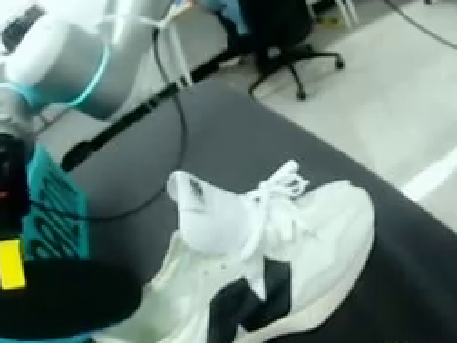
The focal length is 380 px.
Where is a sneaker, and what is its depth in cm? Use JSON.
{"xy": [258, 267], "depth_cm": 31.9}
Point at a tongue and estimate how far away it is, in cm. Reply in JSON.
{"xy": [214, 215], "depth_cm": 29.6}
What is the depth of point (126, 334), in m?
0.306
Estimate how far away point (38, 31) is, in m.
0.372
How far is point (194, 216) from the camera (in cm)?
28.4
